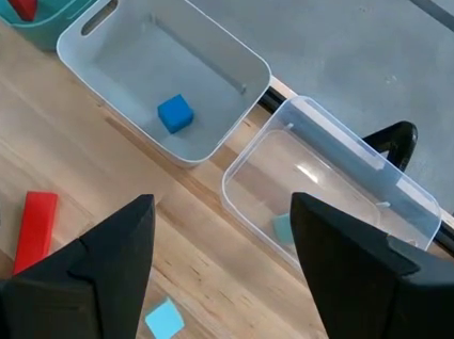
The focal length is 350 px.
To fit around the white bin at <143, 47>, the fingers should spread 21.2 centimetres.
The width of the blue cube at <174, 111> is 3.4 centimetres.
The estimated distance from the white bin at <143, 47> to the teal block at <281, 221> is 27.8 centimetres.
